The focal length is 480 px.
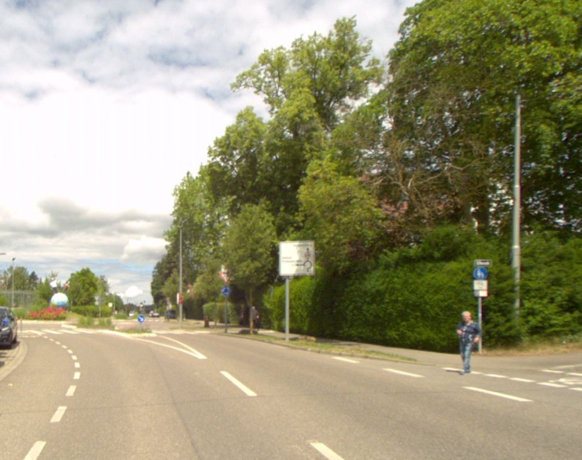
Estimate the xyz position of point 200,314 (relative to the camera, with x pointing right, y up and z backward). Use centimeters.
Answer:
(-1319, -1195, -6906)

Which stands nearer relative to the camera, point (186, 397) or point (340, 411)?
point (340, 411)

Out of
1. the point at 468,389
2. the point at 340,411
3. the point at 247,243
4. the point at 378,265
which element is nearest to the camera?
the point at 340,411

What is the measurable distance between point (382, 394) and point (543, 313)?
10748 millimetres

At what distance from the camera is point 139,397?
817cm

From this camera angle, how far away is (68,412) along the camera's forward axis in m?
6.83

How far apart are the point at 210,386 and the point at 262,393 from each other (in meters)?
1.26

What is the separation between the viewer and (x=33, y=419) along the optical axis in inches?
247

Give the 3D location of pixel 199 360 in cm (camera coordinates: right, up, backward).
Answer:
(-268, -379, -1384)

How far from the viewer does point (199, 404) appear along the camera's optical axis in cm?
767

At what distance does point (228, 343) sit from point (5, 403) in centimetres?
1472

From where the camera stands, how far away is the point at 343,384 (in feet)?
35.3

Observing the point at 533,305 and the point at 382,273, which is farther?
the point at 382,273

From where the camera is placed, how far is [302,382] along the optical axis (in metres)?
10.5

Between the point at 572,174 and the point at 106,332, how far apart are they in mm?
22550

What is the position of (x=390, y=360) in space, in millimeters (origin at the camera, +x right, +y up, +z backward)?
(2804, -4000, -15732)

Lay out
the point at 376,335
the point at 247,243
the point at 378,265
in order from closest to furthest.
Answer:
the point at 376,335
the point at 378,265
the point at 247,243

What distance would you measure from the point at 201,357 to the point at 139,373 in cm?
373

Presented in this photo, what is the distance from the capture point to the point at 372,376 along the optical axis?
41.0ft

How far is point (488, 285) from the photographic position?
17984 millimetres

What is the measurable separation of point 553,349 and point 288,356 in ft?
27.0

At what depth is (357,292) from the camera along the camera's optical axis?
24.0m

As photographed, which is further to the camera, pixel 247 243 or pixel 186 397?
pixel 247 243
